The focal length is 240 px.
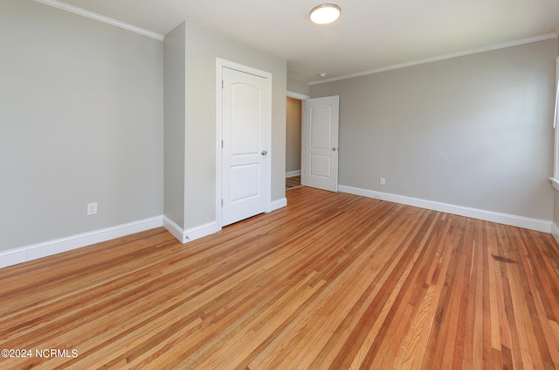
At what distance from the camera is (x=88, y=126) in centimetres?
249

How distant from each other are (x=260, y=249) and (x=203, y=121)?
1.60 meters

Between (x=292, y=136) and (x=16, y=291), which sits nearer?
(x=16, y=291)

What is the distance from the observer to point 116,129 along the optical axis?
8.79 feet

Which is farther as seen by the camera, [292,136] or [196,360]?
[292,136]

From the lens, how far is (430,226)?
3.28 meters

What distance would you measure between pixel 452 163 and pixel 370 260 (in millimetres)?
2562

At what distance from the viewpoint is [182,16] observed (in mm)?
2441

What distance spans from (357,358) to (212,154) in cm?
241

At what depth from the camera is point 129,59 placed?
2697mm

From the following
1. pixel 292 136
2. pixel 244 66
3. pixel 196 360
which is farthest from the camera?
pixel 292 136

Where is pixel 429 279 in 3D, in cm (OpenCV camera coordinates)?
(127, 80, 202)

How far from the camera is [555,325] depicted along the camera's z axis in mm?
1512

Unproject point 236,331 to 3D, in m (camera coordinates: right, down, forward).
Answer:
(-0.26, 0.89, 1.45)

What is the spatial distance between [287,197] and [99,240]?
3.05m

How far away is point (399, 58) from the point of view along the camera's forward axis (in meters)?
3.77

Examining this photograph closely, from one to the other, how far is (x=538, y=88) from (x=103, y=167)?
5.33 m

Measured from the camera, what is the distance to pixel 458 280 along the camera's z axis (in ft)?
6.61

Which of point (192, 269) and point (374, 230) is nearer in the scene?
point (192, 269)

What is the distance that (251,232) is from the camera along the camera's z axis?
9.87 feet

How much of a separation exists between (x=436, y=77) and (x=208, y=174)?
150 inches

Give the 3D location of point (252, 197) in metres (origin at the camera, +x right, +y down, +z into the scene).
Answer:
(-0.39, 0.18, 3.53)

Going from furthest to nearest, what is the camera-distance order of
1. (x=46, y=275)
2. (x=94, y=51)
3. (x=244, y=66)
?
(x=244, y=66) > (x=94, y=51) > (x=46, y=275)
